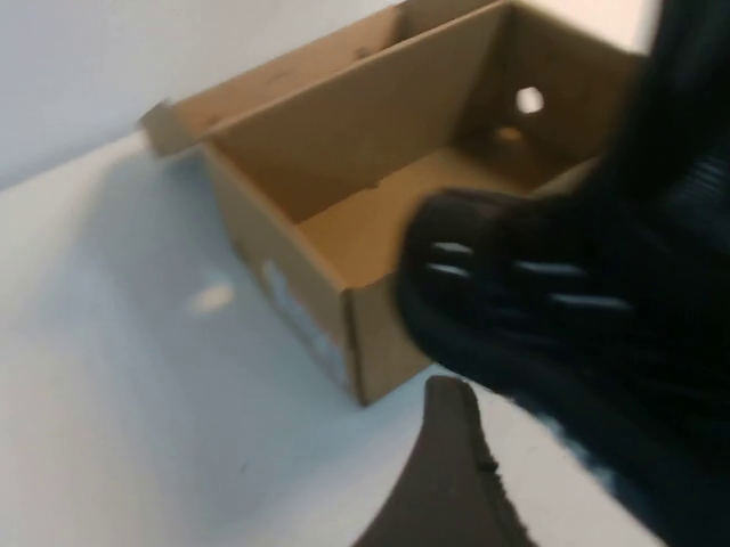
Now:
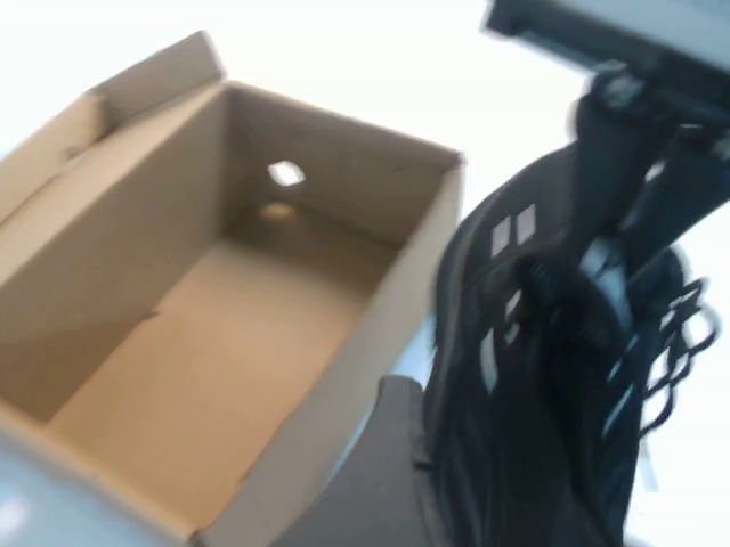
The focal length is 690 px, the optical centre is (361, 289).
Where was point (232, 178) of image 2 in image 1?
[479, 94]
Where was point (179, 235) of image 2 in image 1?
[418, 126]
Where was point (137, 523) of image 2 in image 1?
[314, 295]
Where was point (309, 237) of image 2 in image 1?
[529, 164]
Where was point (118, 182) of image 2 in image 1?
[386, 56]
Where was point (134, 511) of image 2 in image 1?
[316, 270]
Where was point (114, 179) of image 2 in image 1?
[384, 53]
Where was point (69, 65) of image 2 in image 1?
out of view
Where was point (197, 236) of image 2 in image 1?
[433, 134]
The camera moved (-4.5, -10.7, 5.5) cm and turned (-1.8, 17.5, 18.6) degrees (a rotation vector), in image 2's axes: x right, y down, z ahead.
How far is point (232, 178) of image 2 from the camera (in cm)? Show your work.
In image 1: (479, 94)
Lens distortion: small
Corrected for the turn = (479, 94) rotated by (1.8, -17.5, -18.6) degrees = (197, 75)
Disparity in y = 75 - 178 = -103 px
Pixels from centre = 75 - 289 = -214 px
Depth = (focal length * move down - pixels from centre * move ahead) / disparity = (690 * (-10.7) - (-214) * 5.5) / (-103) = (-7383 - (-1177)) / (-103) = -6206 / (-103) = 60.3 cm
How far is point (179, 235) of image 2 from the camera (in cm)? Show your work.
In image 1: (418, 126)
Lens distortion: small
Corrected for the turn = (418, 126) rotated by (1.8, -17.5, -18.6) degrees = (146, 122)
Disparity in y = 122 - 235 = -113 px
Pixels from centre = 122 - 289 = -167 px
Depth = (focal length * move down - pixels from centre * move ahead) / disparity = (690 * (-10.7) - (-167) * 5.5) / (-113) = (-7383 - (-918.5)) / (-113) = -6464.5 / (-113) = 57.2 cm
